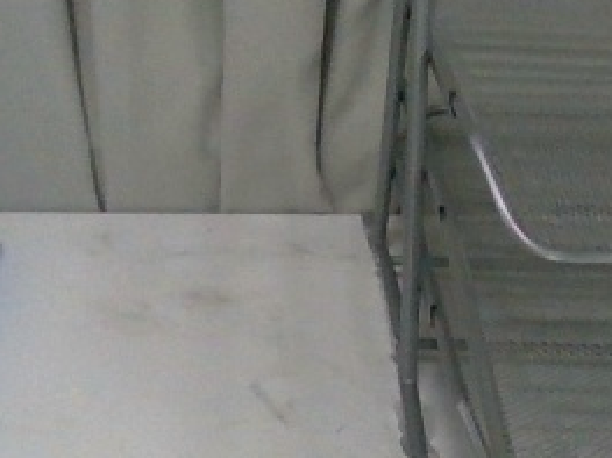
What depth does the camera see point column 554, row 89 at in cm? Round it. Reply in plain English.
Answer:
Approximately 63 cm.
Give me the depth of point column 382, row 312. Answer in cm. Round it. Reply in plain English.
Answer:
61 cm.
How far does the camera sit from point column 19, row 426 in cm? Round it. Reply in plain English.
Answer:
Approximately 49 cm.
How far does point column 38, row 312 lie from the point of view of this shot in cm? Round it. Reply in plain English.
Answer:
Depth: 59 cm.
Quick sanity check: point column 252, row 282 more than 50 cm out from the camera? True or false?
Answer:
true
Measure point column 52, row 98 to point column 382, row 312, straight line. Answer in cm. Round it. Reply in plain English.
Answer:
About 27 cm.
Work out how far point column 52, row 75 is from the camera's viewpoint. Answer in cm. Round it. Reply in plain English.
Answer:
It's about 64 cm away.
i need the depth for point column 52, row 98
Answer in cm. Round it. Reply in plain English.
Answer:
Approximately 65 cm.
